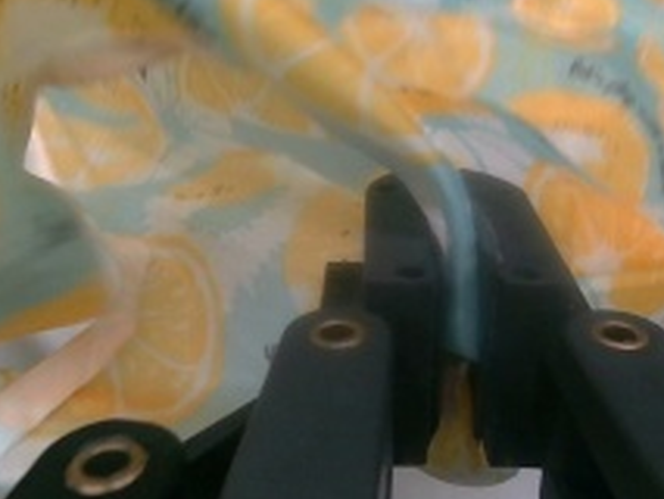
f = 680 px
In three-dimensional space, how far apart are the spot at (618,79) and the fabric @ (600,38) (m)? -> 0.04 meters.
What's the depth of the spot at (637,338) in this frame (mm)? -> 69 millimeters.
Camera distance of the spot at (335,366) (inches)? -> 3 inches.
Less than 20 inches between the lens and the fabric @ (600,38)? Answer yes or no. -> Yes.
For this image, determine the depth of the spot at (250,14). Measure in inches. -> 4 inches.
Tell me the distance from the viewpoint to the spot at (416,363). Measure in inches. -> 3 inches.
